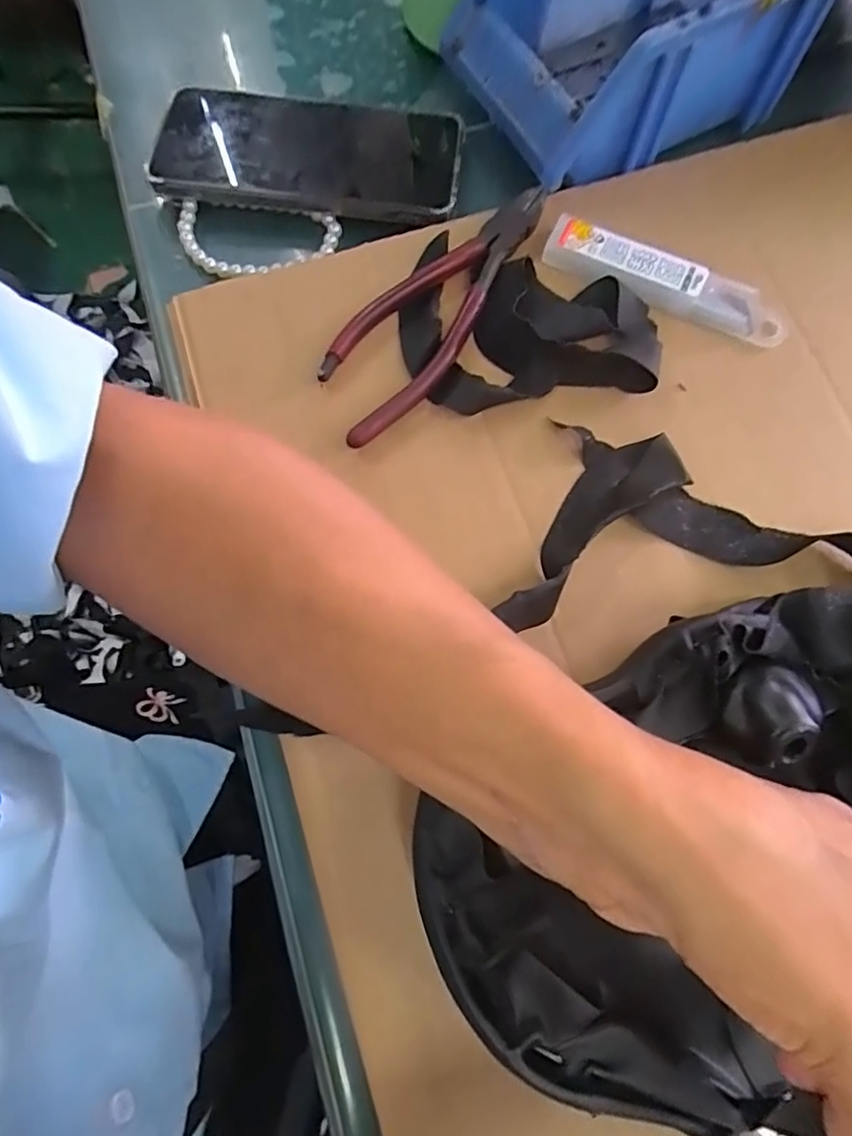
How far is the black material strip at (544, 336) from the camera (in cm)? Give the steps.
Edge pixels: (401, 354), (653, 322)
Physical size across the line of sight ≈ 12.2 cm
Size in the image = √((653 − 401)² + (354 − 322)²) = 254 px
Focal length ≈ 580 px
Depth = focal length × physical size / size in the image = 580 × 12.2 / 254 = 27.9 cm
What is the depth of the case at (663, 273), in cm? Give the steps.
Edge pixels: (547, 239), (785, 329)
Physical size across the line of sight ≈ 12.7 cm
Size in the image = √((785 − 547)² + (329 − 239)²) = 254 px
Depth = focal length × physical size / size in the image = 580 × 12.7 / 254 = 29.0 cm
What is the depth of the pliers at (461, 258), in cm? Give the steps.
Edge pixels: (320, 381), (545, 189)
Physical size across the line of sight ≈ 14.6 cm
Size in the image = √((545 − 320)² + (381 − 189)²) = 296 px
Depth = focal length × physical size / size in the image = 580 × 14.6 / 296 = 28.6 cm
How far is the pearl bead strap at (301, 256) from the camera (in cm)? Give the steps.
Edge pixels: (177, 231), (338, 247)
Physical size across the line of sight ≈ 8.8 cm
Size in the image = √((338 − 177)² + (247 − 231)²) = 162 px
Depth = focal length × physical size / size in the image = 580 × 8.8 / 162 = 31.5 cm
